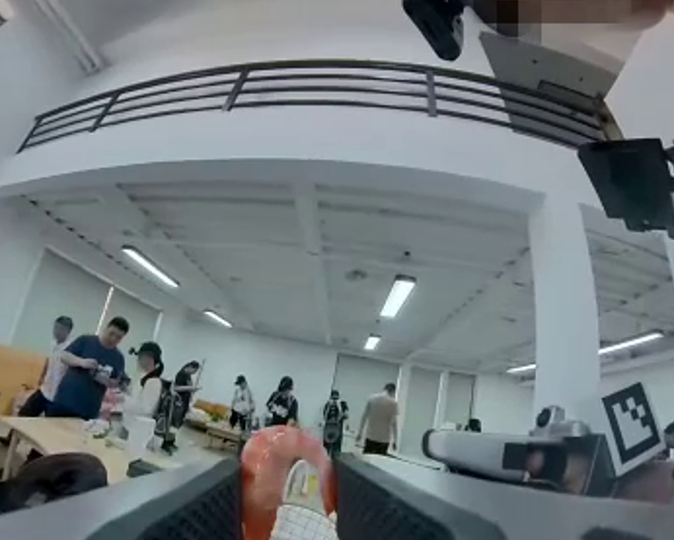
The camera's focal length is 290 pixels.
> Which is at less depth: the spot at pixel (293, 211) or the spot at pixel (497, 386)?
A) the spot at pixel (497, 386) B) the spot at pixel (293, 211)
B) the spot at pixel (293, 211)
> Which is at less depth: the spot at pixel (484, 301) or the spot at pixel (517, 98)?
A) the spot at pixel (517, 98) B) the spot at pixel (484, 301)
A) the spot at pixel (517, 98)
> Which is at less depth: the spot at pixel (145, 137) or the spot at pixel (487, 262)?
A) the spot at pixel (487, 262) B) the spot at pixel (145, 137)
B) the spot at pixel (145, 137)
